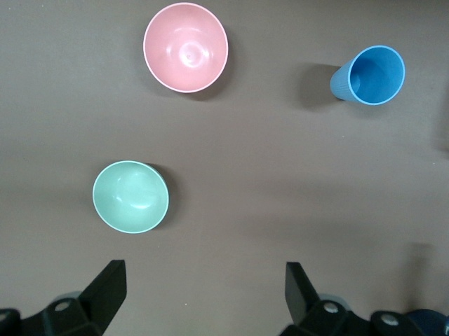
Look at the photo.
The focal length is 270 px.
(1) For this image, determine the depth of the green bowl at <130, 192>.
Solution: Depth: 526 millimetres.
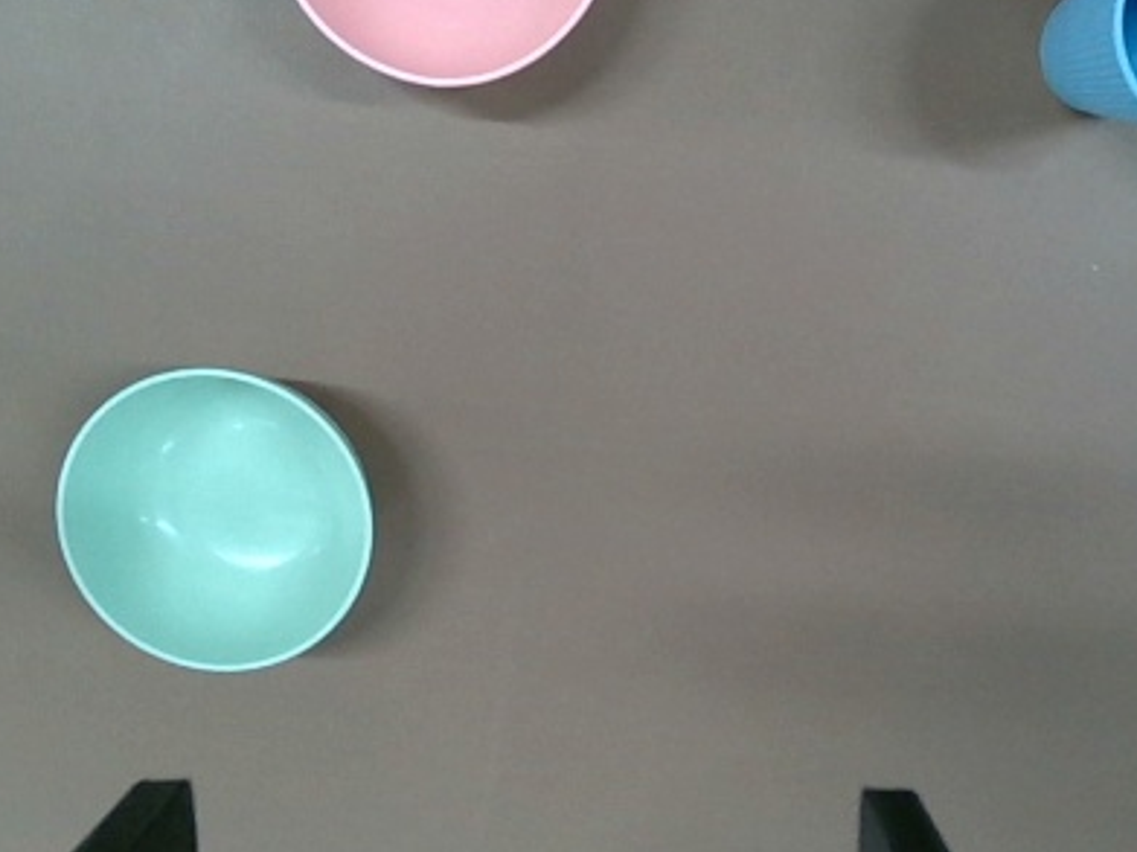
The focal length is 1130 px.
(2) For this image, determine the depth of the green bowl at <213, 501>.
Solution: Depth: 527 millimetres.
